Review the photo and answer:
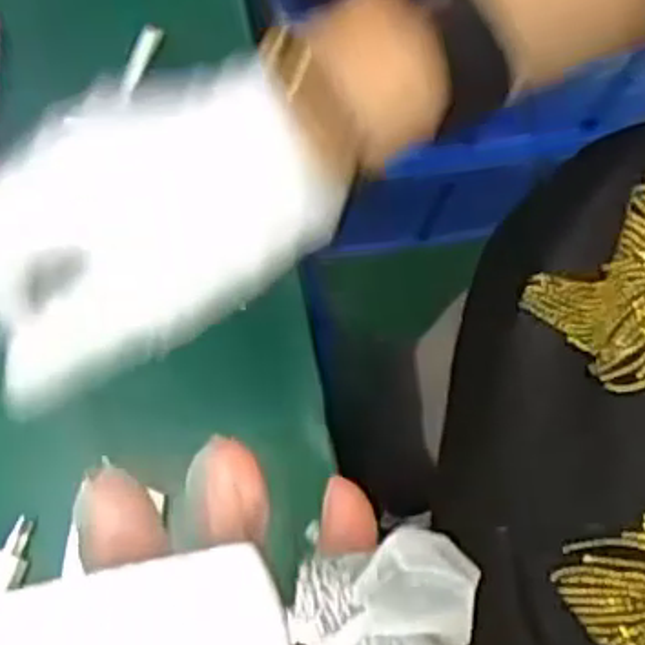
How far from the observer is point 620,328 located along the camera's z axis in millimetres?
287

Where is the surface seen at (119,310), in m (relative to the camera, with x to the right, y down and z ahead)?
(-0.065, -0.004, 0.323)

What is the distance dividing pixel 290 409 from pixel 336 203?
210 millimetres

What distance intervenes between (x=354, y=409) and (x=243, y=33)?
419 millimetres

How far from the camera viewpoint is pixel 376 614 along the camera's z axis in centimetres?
19.3

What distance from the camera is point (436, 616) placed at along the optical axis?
19.4 centimetres

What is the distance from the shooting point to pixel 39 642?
0.20 meters

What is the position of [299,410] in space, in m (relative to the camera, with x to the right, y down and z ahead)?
(-0.012, 0.044, 0.510)

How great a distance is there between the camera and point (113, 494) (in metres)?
0.23

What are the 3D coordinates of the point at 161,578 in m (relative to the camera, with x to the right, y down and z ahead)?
(-0.033, 0.052, 0.207)

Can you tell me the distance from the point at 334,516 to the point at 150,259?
0.405 ft

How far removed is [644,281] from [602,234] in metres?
0.06

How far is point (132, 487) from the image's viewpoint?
0.23 m

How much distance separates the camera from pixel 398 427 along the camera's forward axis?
915 mm

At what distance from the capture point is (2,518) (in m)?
0.54

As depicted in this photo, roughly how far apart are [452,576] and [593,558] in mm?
89

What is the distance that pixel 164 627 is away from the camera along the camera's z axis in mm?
206

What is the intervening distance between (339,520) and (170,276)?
0.12m
